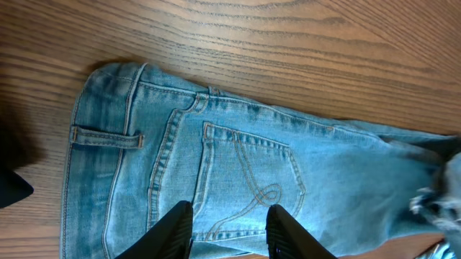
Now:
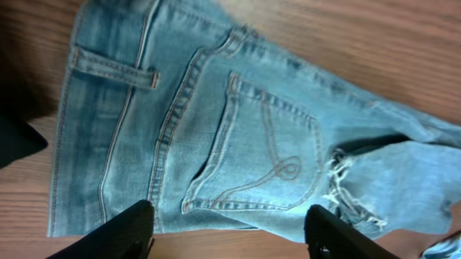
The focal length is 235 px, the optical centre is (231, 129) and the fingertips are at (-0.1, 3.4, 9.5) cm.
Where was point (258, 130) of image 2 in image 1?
[235, 167]
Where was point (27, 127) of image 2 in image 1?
[14, 175]
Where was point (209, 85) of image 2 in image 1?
[186, 136]
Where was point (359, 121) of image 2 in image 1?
[327, 144]
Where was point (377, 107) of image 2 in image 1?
[338, 130]
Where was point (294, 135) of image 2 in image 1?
[270, 165]
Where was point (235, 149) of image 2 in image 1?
[216, 186]
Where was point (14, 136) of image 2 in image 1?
[3, 185]
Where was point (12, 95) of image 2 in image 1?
[1, 147]
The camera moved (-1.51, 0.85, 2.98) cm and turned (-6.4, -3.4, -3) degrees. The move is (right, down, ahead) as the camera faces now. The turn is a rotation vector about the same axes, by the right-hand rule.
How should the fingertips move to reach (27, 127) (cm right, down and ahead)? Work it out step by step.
Match in image 1: (14, 175)
Lens distortion: small
With the camera's turn undone = (14, 175) rotated by (6.4, 3.4, 3) degrees = (40, 136)
Parallax in x = 40 − 27 = 13 px
Pixels from centre = 40 − 231 = -191 px
Depth = (focal length × move right − pixels from centre × move ahead) / parallax = (235 × (-1.51) − (-191) × 2.98) / 13 = (-354.85 − (-569.18)) / 13 = 214.33 / 13 = 16.5 cm
Right of the camera ≈ -14.5 cm
Down from the camera ≈ -0.2 cm
From the fingertips = (right, down, depth) − fingertips = (-14.5, -0.2, 16.5) − (-0.1, 3.4, 9.5) = (-14.4, -3.6, 7.0) cm
Is that point where the fingertips would close? no
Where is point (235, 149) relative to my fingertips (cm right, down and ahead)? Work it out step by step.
Match in image 1: (216, 186)
Lens distortion: small
With the camera's turn undone = (216, 186) rotated by (6.4, 3.4, 3) degrees = (228, 158)
Parallax in y = 158 − 149 = 9 px, too small to triangulate
Depth by eye ≈ 24.3 cm
Right of the camera = (x − centre x) × depth / focal length = (235 − 231) × 24.3 / 235 = 0.4 cm
Down from the camera = (y − centre y) × depth / focal length = (149 − 129) × 24.3 / 235 = 2.1 cm
From the fingertips = (right, down, depth) − fingertips = (0.4, 2.1, 24.3) − (-0.1, 3.4, 9.5) = (0.5, -1.3, 14.8) cm
Is that point where the fingertips would close? no
